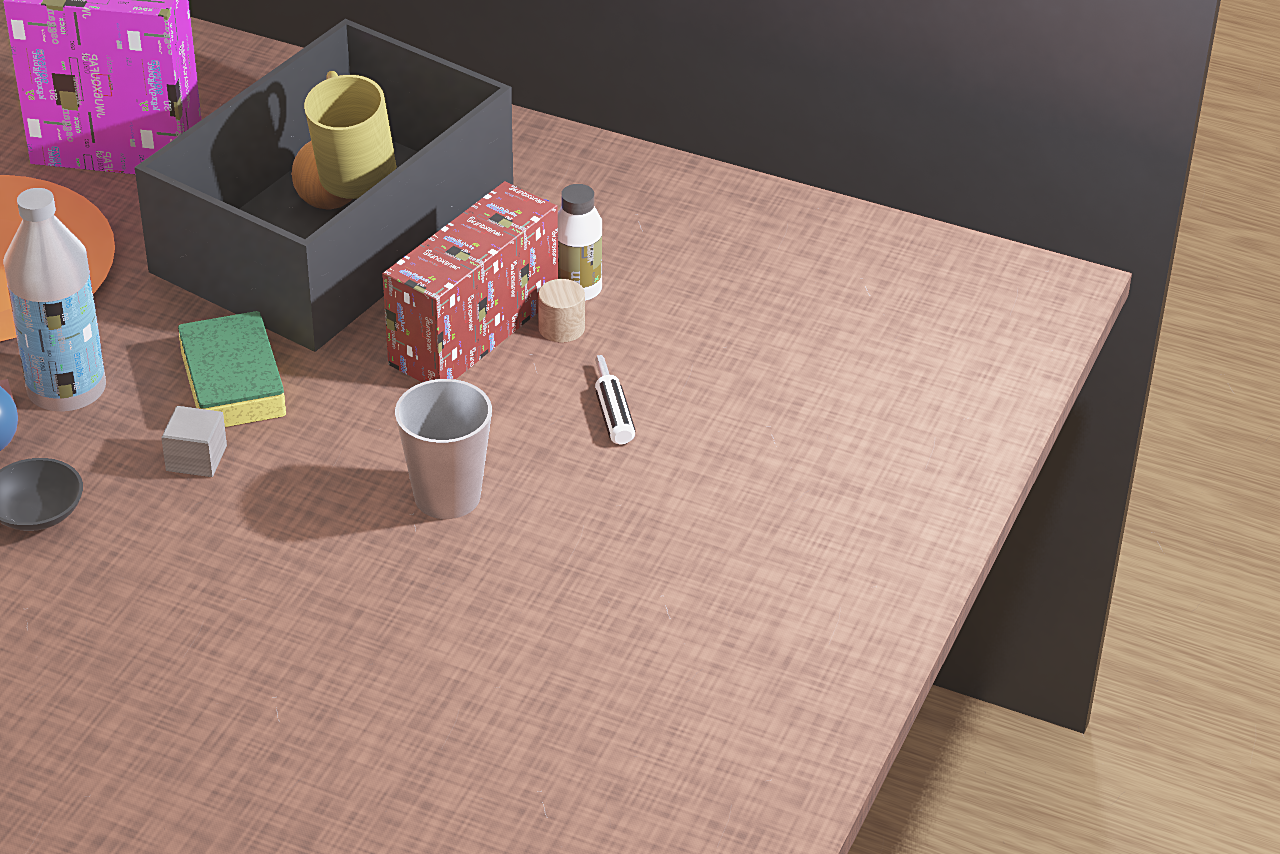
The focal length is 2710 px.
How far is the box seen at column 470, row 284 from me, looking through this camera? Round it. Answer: 2.4 m
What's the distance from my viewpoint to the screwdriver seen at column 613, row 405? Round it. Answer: 2.4 m
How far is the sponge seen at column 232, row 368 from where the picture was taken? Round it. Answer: 2.4 m
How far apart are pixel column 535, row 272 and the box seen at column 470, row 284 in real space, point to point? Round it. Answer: 0.1 m
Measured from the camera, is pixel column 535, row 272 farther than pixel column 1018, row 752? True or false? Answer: false
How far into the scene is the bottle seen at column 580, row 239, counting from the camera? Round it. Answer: 2.5 m
